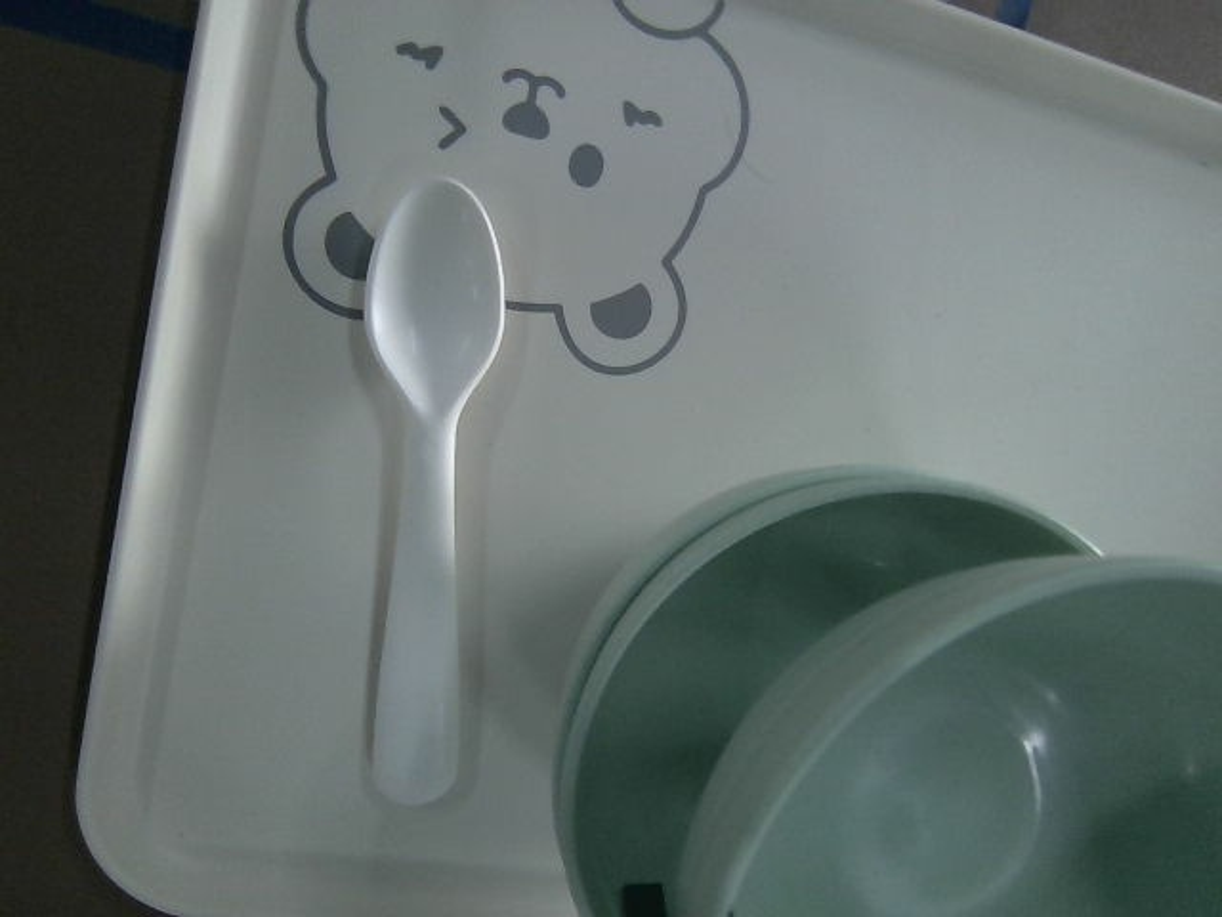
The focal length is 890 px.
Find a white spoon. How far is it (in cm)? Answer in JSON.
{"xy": [430, 440], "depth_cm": 22.1}
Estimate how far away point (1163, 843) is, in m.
0.187
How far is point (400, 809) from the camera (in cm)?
24.1
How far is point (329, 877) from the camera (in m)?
0.239
